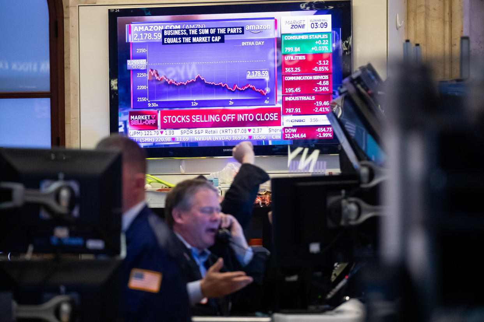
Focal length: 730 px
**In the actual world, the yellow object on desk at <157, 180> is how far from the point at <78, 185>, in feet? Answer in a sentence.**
Taking depth into account, the yellow object on desk at <157, 180> and the point at <78, 185> are 5.3 feet apart.

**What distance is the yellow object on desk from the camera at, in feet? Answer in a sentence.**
The z-distance from the camera to the yellow object on desk is 11.5 feet.

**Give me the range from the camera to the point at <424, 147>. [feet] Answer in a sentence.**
The image puts the point at <424, 147> at a depth of 5.5 feet.

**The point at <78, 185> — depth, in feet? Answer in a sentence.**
The distance between the lens and the point at <78, 185> is 6.2 feet.

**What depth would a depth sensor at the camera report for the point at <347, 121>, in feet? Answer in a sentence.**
The camera's distance to the point at <347, 121> comes out to 7.1 feet.

